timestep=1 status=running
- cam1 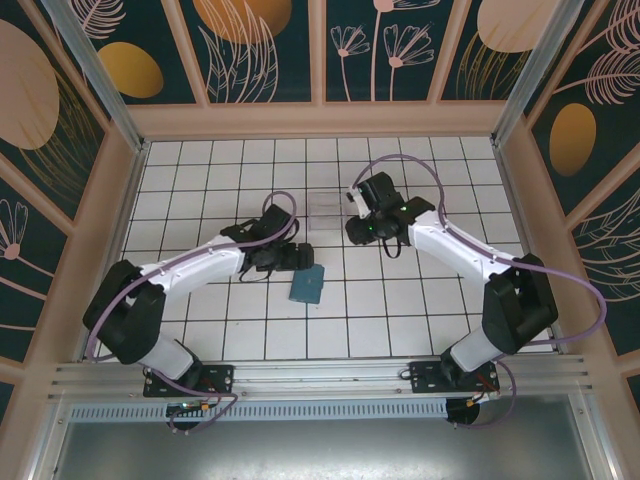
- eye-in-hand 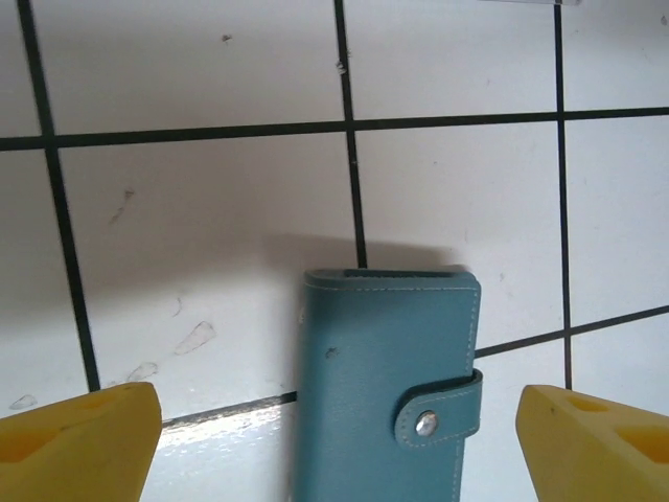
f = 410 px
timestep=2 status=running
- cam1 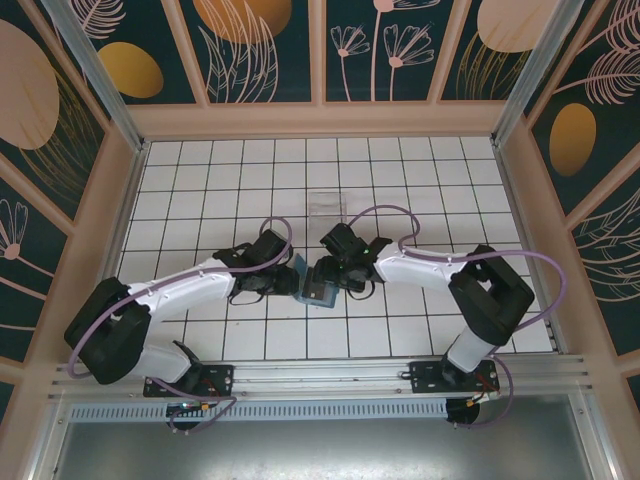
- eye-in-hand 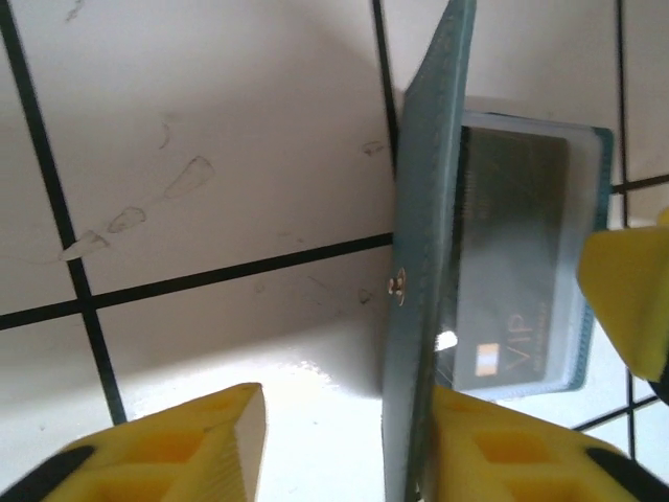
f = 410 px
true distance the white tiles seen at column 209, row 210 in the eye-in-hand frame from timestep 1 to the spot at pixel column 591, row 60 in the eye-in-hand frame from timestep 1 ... 18.0cm
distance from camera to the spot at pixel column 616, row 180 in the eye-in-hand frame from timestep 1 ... 19.6cm
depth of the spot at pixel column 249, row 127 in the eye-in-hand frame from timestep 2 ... 12.1cm
